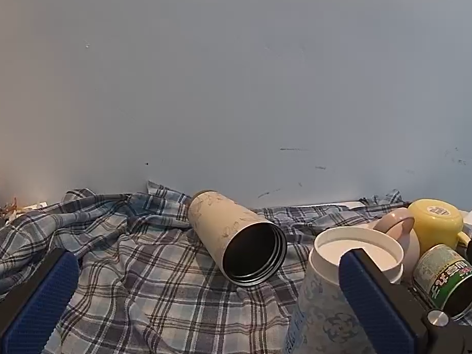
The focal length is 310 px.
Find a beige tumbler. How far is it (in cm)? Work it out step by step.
Location: (248, 246)
Edge pixels: (218, 266), (248, 209)
Size in the image = √((248 − 218)² + (266 − 209)²) = 64 px
True size ≈ 7.3 cm
Depth = focal length × true size ÷ size in the image = 310 × 7.3 ÷ 64 = 35.4 cm
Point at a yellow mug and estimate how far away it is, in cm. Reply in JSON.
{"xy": [438, 221], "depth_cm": 28.7}
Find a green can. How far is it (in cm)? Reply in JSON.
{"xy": [446, 277], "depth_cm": 23.2}
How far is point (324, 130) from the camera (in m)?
0.551
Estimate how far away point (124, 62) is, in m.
0.485
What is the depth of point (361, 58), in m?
0.523
